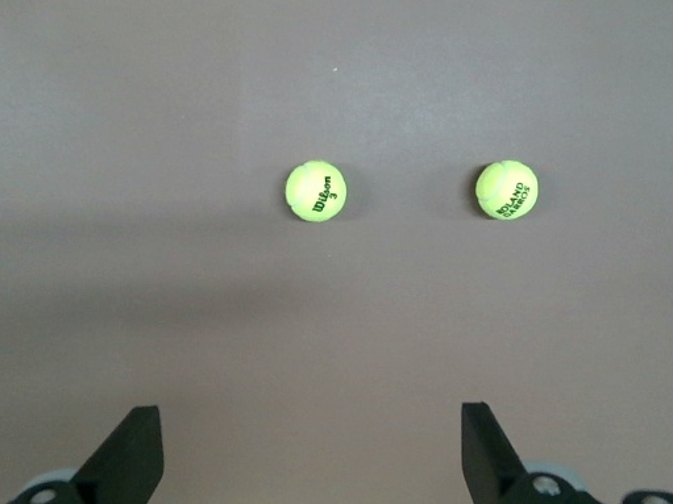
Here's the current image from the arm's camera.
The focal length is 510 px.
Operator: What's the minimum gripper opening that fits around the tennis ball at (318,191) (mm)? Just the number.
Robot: 64
